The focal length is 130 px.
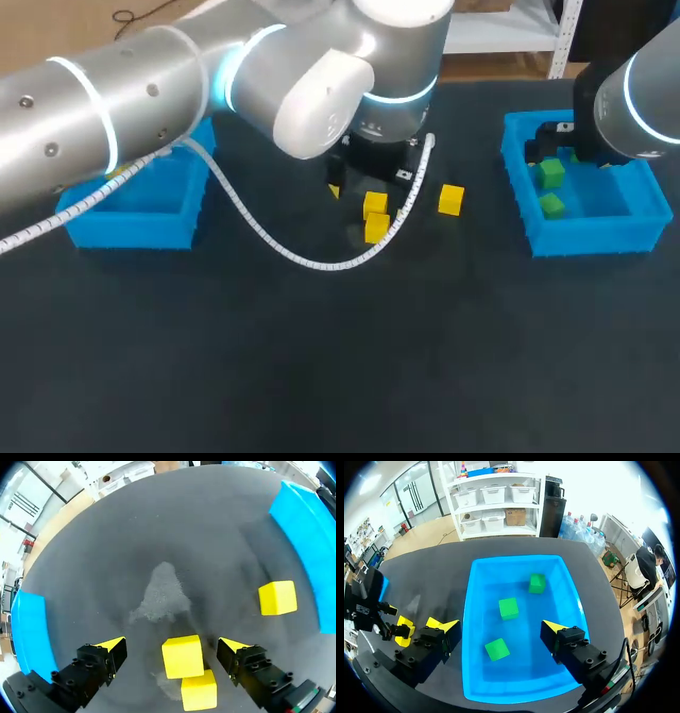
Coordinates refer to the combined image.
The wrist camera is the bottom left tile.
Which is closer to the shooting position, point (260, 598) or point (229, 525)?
point (260, 598)

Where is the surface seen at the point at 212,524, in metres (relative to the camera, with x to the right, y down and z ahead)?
(0.055, -0.080, 0.140)

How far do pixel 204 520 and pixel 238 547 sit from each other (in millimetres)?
56

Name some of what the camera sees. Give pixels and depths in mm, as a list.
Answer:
- yellow cube (182, 657): 85 mm

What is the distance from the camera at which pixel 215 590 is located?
0.122m

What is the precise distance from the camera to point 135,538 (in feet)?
0.498

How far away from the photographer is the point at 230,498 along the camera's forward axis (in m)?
0.146

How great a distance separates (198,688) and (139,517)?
0.692 feet

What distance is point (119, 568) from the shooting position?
0.479 ft

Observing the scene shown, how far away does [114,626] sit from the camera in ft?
0.430

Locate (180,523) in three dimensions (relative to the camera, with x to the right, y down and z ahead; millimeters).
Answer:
(15, -82, 147)

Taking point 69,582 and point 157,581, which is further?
point 69,582

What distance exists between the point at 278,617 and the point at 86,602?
0.243m

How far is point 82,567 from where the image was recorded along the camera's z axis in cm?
15.9

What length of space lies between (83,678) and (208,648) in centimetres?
11.0

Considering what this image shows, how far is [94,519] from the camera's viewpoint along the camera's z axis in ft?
0.593

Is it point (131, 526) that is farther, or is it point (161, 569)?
point (131, 526)

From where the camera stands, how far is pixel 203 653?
0.360 feet
